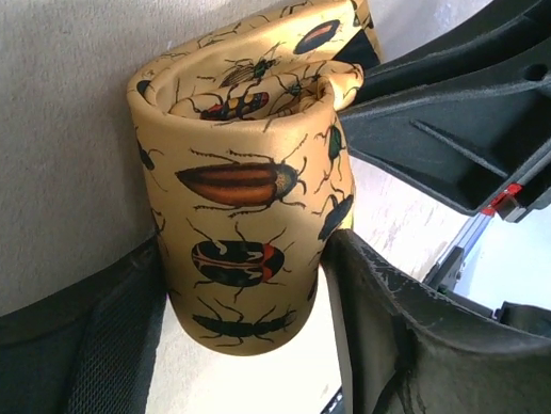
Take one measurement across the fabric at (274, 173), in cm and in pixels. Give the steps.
Real size: about 9.5 cm
Edge pixels: (242, 20), (306, 319)
Apparent size = sqrt((306 - 242)^2 + (319 - 20)^2) = 306 px
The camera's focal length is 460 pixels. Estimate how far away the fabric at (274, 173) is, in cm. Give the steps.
Depth = focal length * real size / apparent size = 460 * 9.5 / 306 = 14.3 cm
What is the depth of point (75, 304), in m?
0.086
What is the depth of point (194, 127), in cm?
10.4
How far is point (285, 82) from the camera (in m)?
0.145
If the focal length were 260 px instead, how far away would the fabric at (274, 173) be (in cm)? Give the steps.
Depth = focal length * real size / apparent size = 260 * 9.5 / 306 = 8.1 cm
